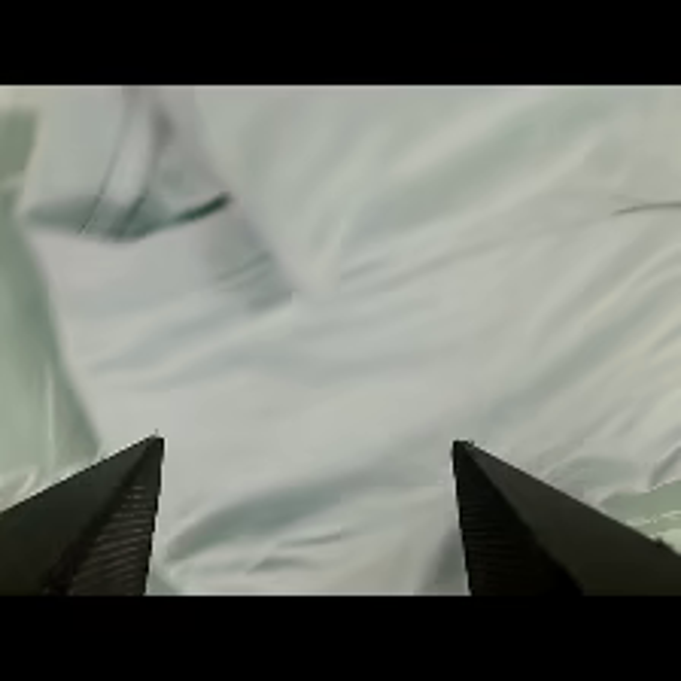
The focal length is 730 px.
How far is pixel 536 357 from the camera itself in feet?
1.047

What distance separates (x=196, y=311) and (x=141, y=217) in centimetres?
3.9

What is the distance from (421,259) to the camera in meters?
0.259

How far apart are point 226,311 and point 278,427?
6.4 centimetres

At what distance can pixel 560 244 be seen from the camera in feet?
0.925

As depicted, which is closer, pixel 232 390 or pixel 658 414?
pixel 232 390

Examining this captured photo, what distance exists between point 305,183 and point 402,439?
139 millimetres

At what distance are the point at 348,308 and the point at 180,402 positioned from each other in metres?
0.068

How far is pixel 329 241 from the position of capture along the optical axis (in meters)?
0.240

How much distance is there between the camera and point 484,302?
286 mm

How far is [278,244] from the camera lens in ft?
0.764

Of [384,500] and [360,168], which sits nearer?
[360,168]

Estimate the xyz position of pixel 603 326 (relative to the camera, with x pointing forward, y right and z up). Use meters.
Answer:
(0.324, 0.127, 0.011)

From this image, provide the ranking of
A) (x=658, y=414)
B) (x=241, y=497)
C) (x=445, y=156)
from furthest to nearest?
(x=658, y=414)
(x=241, y=497)
(x=445, y=156)

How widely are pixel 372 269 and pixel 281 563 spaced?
165 mm

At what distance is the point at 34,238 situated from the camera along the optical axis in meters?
0.202

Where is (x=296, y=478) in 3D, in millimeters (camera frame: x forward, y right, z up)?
(311, -9, -54)

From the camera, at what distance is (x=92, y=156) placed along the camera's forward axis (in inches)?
7.63

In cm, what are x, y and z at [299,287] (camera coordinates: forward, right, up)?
(24.7, -0.6, 2.2)

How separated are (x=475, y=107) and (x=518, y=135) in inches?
0.86

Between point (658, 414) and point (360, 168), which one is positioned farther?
point (658, 414)

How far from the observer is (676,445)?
0.421 metres

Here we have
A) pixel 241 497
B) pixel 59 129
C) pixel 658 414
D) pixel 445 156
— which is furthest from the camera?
pixel 658 414
